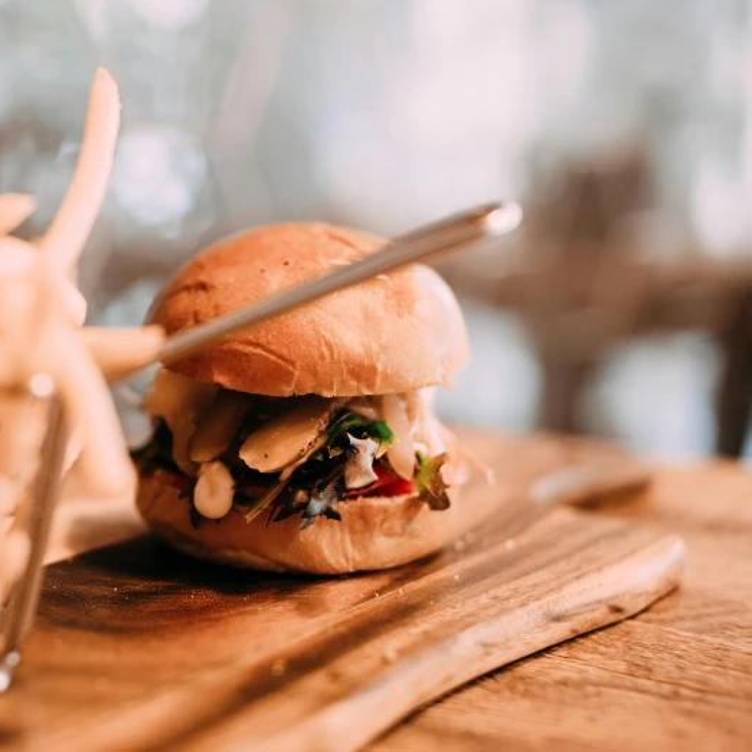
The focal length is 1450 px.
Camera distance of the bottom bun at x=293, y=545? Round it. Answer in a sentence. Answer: It's 47 centimetres away.
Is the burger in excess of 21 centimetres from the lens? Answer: yep
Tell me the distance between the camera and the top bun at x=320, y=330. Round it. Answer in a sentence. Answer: That's 47 centimetres.
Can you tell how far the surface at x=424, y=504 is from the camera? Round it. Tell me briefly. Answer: 49 centimetres or so.
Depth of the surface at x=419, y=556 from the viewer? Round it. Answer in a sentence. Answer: It's roughly 50 centimetres from the lens.
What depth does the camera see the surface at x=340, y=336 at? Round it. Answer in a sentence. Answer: I'd estimate 47 centimetres.
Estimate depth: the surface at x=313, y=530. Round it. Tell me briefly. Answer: Close to 47 centimetres.
